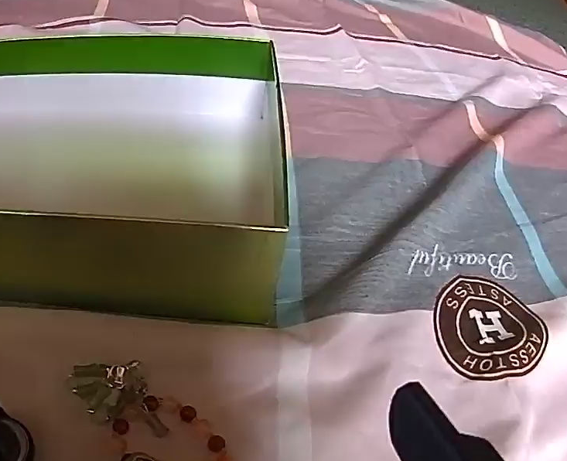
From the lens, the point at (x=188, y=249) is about 8.3 inches away.
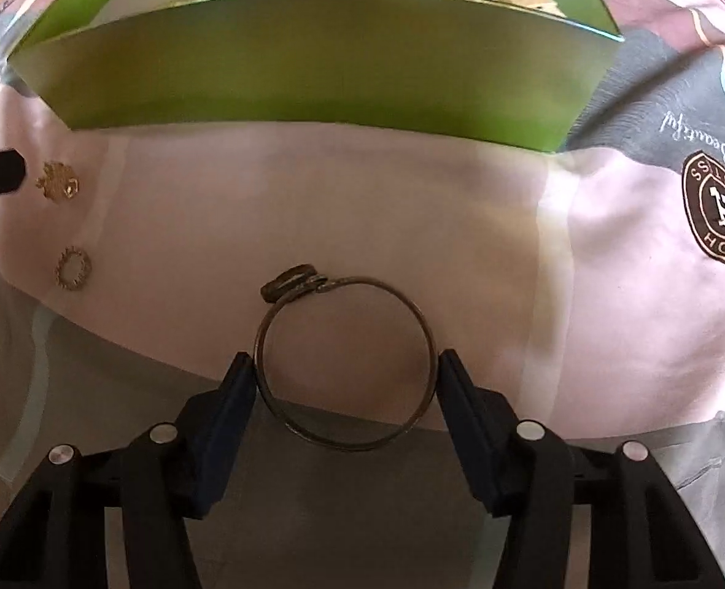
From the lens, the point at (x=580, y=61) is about 3.8 inches away.
